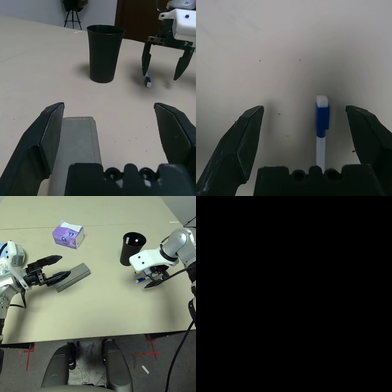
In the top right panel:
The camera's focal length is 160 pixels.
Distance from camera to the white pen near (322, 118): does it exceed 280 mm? No
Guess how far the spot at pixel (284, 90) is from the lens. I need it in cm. 14.7 cm
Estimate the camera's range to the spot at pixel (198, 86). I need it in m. 0.142 m
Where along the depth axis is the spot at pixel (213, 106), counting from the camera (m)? 0.150 m
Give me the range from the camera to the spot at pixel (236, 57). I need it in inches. 5.3 in
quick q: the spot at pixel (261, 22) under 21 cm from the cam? Yes
